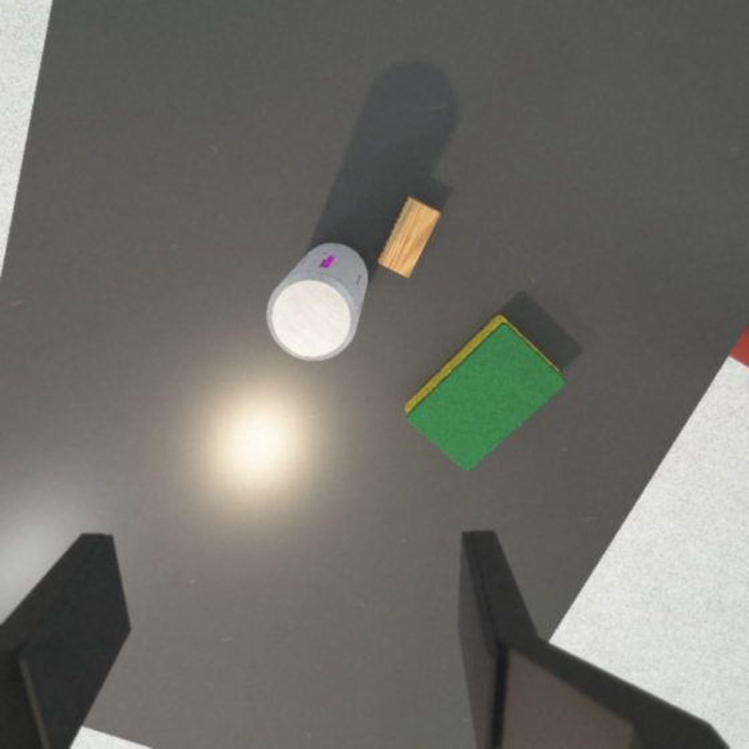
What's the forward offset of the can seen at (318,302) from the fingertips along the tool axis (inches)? 9.6
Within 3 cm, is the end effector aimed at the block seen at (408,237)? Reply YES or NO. NO.
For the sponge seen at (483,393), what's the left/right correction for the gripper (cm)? 9.8 right
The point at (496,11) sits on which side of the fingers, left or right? right
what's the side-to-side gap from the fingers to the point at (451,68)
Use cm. 6.6 right
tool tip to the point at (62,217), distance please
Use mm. 447
